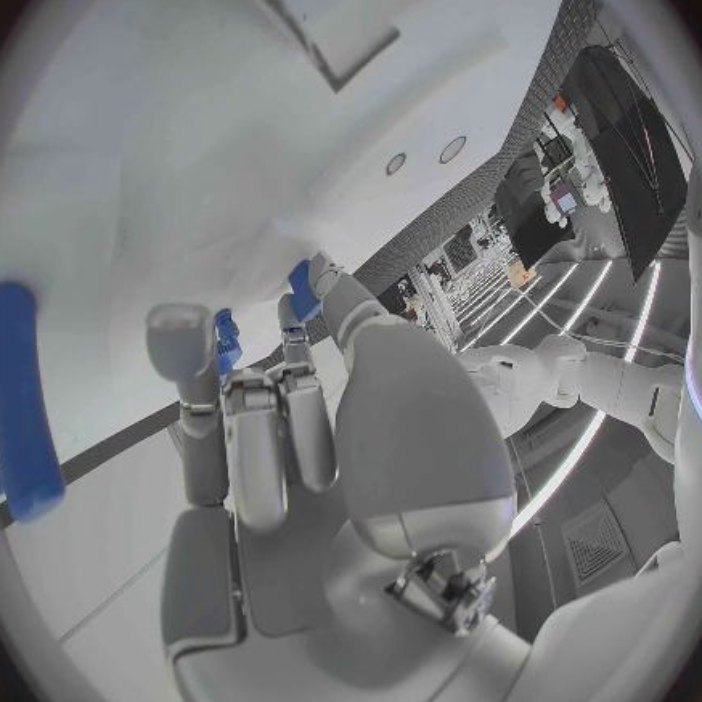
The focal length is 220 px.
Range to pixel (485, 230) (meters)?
~3.424 meters

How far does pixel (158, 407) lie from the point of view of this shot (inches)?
~6.6 inches

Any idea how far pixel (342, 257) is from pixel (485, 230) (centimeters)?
~451.3 centimeters

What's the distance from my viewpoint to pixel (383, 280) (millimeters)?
~435 millimeters

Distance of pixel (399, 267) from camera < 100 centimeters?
Yes

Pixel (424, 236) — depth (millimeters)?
~340 millimeters

